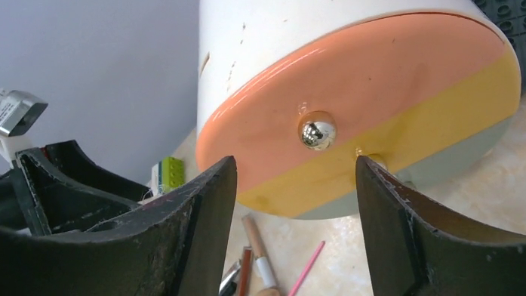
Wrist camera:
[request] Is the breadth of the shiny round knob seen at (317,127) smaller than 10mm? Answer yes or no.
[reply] no
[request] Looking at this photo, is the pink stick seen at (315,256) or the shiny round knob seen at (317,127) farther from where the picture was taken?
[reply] the pink stick
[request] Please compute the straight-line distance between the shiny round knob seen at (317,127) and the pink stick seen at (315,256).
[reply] 0.257m
